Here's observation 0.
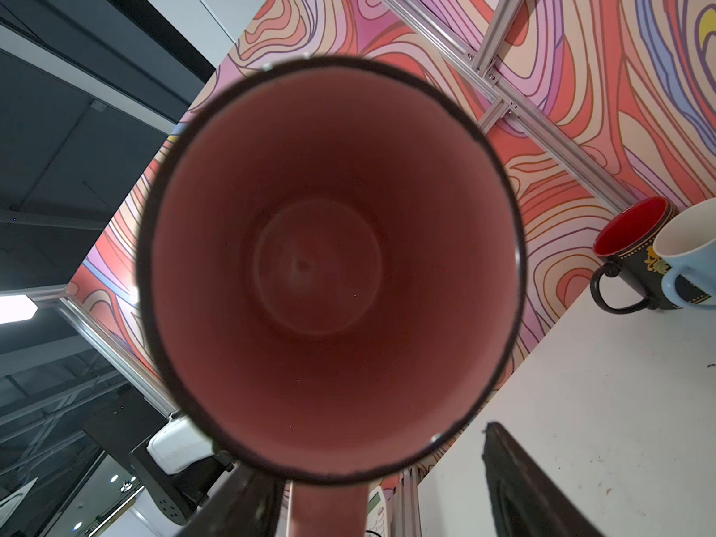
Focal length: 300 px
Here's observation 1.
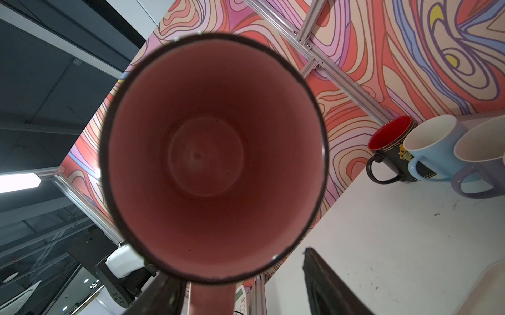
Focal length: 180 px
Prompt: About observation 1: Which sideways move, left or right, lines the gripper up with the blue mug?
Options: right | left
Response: right

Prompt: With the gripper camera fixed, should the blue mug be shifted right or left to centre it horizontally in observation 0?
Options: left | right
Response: left

